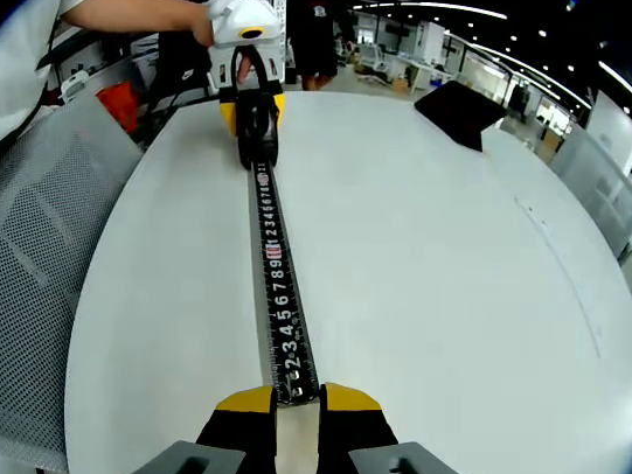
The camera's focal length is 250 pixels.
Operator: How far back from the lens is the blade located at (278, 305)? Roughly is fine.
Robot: 6 inches
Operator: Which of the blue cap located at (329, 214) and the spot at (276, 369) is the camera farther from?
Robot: I can't find the blue cap in this picture.
